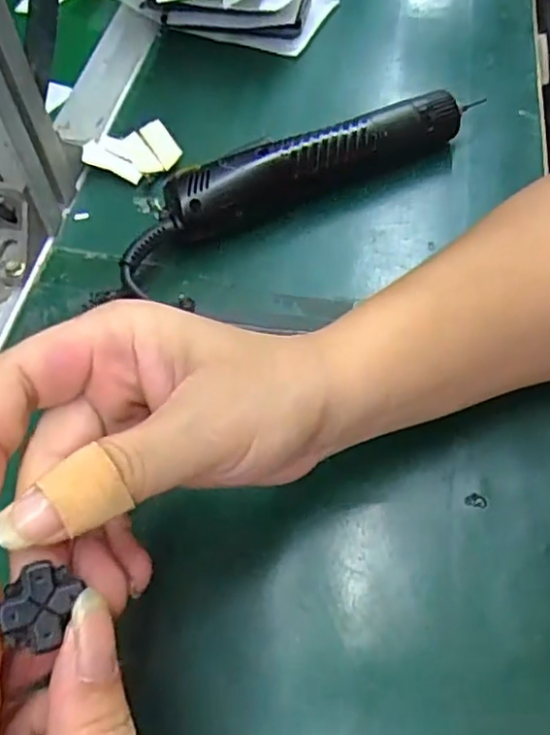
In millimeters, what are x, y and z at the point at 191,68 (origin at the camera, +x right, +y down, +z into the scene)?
(-63, -227, 478)

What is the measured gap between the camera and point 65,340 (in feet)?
0.681

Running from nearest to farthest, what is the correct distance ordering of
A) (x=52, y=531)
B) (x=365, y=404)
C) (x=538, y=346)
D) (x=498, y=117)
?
(x=52, y=531)
(x=365, y=404)
(x=538, y=346)
(x=498, y=117)

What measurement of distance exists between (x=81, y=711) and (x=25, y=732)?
0.041 metres

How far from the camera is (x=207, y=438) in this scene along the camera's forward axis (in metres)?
0.198

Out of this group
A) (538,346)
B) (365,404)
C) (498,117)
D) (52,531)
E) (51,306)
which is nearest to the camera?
(52,531)

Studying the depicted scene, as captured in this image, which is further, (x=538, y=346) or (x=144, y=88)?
(x=144, y=88)

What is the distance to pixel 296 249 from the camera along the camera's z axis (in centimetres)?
38.0

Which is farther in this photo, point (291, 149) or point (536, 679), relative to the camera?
point (291, 149)

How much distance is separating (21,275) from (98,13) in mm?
287

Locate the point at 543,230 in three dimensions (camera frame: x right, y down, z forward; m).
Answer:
(0.125, -0.064, 0.287)

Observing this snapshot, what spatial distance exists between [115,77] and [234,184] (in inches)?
7.22

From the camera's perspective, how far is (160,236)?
0.358 m

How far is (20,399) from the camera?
0.197m

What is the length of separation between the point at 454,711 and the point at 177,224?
0.891 feet

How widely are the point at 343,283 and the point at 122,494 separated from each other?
0.212 m

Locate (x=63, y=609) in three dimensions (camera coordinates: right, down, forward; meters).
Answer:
(-0.058, 0.066, 0.182)

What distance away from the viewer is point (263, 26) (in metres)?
0.467

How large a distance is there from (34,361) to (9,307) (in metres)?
0.180

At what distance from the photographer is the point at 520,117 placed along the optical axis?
0.437 meters

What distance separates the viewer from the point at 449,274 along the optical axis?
27.9 centimetres

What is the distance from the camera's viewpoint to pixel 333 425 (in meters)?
0.238

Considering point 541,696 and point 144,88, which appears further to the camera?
point 144,88
